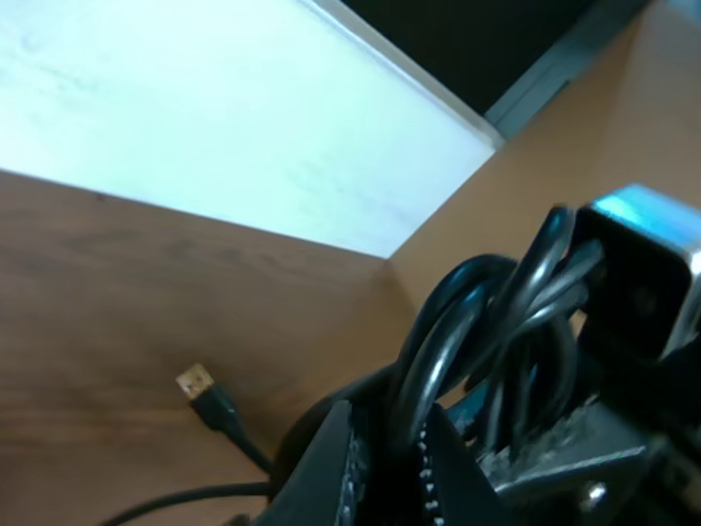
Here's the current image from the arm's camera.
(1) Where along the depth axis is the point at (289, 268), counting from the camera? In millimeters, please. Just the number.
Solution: 851
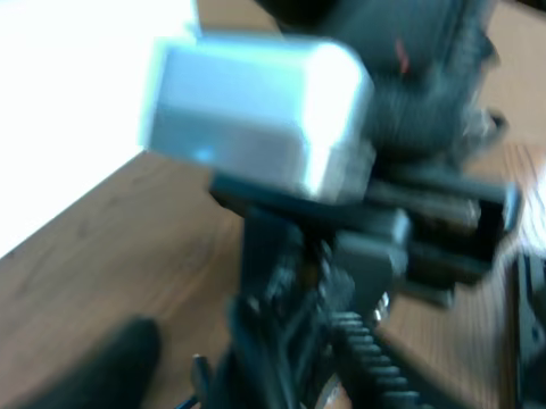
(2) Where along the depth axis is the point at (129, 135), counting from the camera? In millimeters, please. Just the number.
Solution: 806
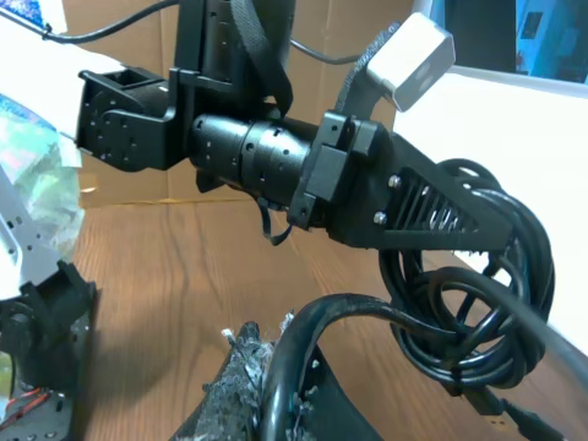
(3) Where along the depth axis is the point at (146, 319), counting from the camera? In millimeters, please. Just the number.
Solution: 618
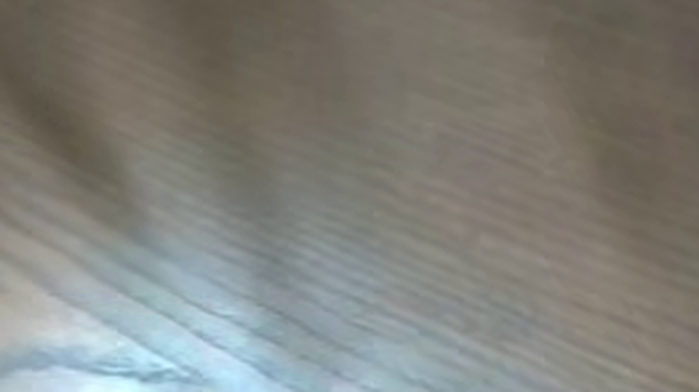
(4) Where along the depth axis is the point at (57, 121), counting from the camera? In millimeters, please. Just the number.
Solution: 301
